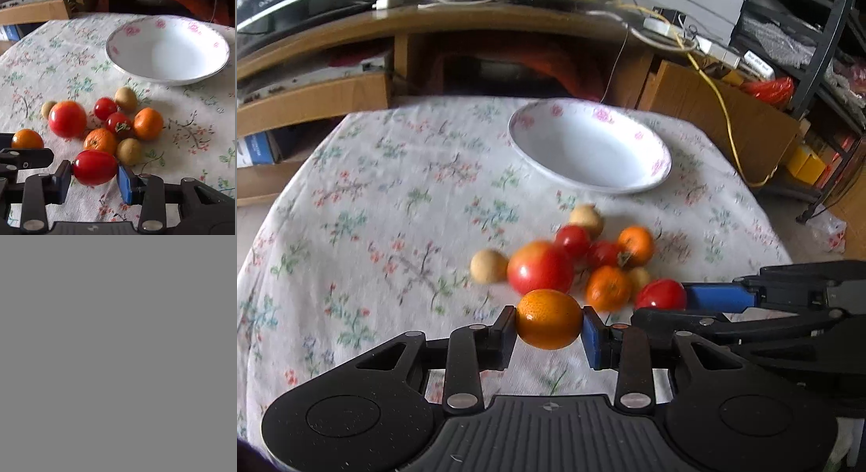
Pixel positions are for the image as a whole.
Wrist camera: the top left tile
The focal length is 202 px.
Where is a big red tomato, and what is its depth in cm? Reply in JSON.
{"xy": [67, 118], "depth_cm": 20.5}
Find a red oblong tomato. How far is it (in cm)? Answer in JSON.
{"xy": [95, 168], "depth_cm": 12.9}
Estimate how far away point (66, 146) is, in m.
0.223
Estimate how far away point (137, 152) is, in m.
0.181
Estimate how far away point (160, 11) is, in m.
0.432
